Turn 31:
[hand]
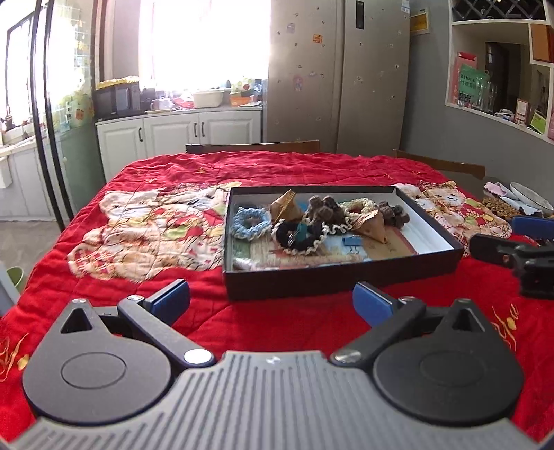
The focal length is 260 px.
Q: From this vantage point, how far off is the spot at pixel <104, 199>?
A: 43.1 centimetres
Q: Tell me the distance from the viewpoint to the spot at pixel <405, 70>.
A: 130.9 centimetres
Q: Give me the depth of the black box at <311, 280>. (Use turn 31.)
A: 26.2 centimetres
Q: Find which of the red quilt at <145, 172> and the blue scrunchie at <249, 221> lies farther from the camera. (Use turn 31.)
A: the red quilt
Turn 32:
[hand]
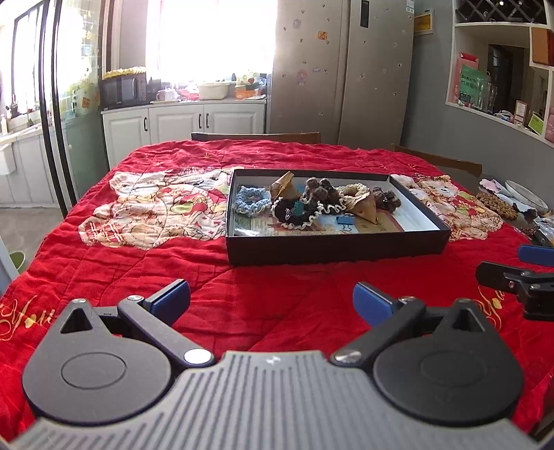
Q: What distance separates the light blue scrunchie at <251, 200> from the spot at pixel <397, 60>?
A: 157.0 centimetres
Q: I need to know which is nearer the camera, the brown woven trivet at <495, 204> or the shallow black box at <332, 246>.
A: the shallow black box
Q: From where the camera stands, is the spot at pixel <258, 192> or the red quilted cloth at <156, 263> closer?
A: the red quilted cloth at <156, 263>
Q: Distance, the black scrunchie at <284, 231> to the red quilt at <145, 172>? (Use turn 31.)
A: 44.1 centimetres
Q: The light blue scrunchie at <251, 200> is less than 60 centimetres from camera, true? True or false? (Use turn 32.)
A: true
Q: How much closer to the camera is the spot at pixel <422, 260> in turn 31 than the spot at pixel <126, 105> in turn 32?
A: 138.3 centimetres
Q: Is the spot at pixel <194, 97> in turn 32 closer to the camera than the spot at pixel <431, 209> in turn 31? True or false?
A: false
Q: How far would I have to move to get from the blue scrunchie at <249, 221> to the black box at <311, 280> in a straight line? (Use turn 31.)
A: 14.9 centimetres
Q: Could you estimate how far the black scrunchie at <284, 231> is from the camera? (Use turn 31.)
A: 34.3 centimetres
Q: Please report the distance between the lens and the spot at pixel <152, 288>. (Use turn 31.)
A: 27.0 centimetres
